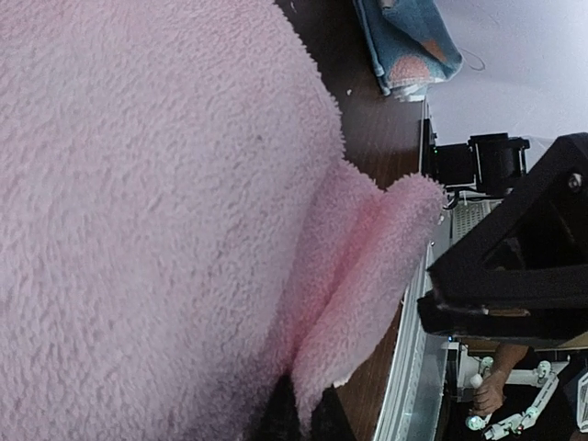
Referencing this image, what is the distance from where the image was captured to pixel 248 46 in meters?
0.075

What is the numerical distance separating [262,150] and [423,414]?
0.469 metres

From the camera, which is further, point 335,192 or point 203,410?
point 335,192

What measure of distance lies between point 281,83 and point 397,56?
0.190 metres

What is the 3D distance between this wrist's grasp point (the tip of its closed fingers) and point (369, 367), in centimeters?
11.2

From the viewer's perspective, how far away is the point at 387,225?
0.104 metres

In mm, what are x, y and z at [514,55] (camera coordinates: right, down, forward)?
(401, -329, 425)

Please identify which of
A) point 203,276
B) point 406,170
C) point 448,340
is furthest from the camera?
point 448,340

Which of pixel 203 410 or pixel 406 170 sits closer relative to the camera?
pixel 203 410

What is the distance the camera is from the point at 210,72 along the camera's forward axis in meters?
0.065

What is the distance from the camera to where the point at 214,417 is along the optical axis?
6.6cm

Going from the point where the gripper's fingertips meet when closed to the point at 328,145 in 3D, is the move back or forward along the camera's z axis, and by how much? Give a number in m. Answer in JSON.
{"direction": "forward", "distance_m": 0.017}

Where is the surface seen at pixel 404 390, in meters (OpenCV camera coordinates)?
(0.104, 0.162, 0.272)

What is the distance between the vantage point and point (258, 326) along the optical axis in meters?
0.079

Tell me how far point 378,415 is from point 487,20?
61.5 cm

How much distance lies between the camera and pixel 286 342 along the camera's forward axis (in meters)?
0.087

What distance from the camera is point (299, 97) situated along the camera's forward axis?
96 mm

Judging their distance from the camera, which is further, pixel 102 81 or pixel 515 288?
pixel 515 288

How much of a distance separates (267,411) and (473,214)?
2.525ft

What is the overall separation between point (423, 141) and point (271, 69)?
0.401 metres

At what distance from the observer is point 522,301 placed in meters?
0.076

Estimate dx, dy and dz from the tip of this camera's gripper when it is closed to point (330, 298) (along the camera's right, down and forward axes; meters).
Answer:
(0.008, -0.030, 0.008)

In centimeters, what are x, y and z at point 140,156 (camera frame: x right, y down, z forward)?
(-3.1, -1.4, 5.3)

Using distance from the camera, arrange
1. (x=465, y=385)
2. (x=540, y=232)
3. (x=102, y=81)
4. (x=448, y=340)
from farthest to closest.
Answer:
(x=465, y=385)
(x=448, y=340)
(x=540, y=232)
(x=102, y=81)

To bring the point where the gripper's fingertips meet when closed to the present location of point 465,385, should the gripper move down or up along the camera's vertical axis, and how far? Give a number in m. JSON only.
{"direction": "down", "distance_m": 0.449}

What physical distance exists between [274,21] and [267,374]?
105mm

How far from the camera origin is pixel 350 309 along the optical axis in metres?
0.093
